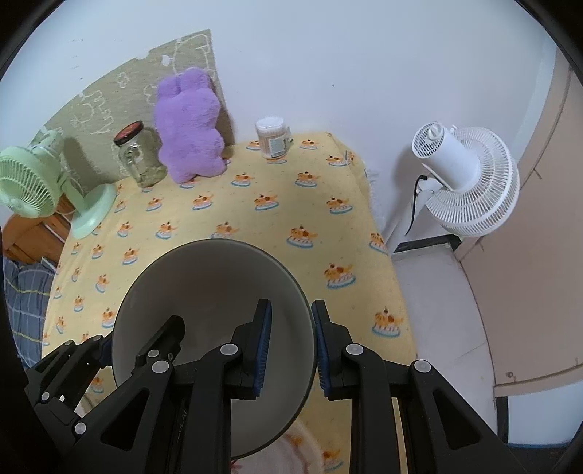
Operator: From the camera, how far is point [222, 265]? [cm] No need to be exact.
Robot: 14
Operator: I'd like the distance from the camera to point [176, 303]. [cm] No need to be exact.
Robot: 14
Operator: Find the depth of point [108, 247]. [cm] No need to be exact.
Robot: 34
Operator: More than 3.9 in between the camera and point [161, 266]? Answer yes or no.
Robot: yes
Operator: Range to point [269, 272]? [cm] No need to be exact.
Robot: 12
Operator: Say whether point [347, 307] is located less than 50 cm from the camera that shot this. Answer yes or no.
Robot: yes
